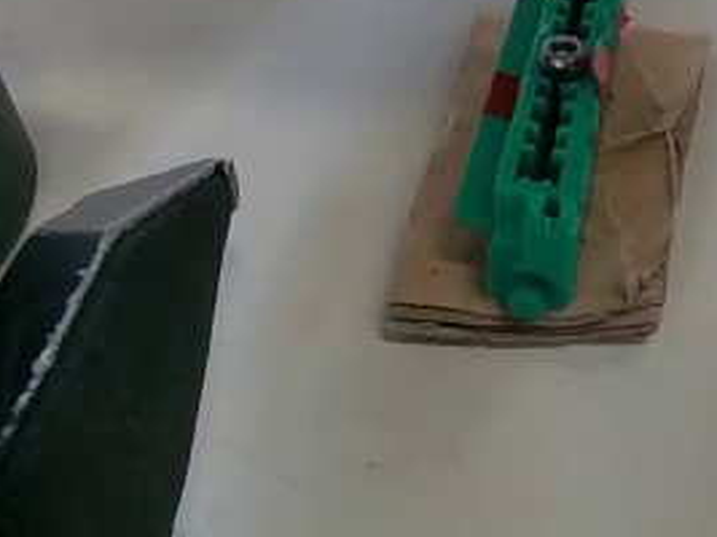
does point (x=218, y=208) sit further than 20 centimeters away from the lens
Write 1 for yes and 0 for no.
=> 0
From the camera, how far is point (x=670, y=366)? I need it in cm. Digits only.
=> 10.2
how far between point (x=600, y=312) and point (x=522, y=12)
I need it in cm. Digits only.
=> 3.6
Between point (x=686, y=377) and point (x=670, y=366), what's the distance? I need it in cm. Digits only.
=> 0.2
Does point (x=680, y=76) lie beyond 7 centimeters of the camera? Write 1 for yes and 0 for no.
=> 1
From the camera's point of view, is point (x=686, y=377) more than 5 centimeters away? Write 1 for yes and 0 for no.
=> 1
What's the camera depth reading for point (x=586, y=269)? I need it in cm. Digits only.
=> 10.6
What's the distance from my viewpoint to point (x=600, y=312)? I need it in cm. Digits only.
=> 10.3
